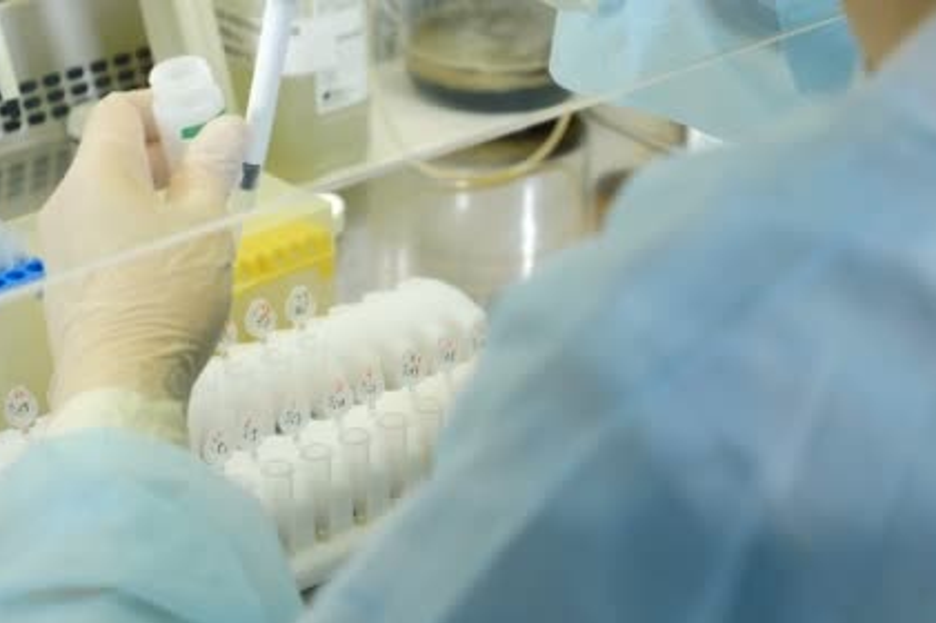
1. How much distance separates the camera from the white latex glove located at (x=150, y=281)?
110.3 centimetres
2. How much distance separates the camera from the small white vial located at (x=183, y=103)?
113.2 centimetres
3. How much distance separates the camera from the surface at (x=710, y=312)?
76.8 centimetres
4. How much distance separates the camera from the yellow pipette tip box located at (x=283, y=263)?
133.4 centimetres
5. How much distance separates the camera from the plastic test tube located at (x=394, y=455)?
125.2 centimetres
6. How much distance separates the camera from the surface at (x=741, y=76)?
126.5 centimetres
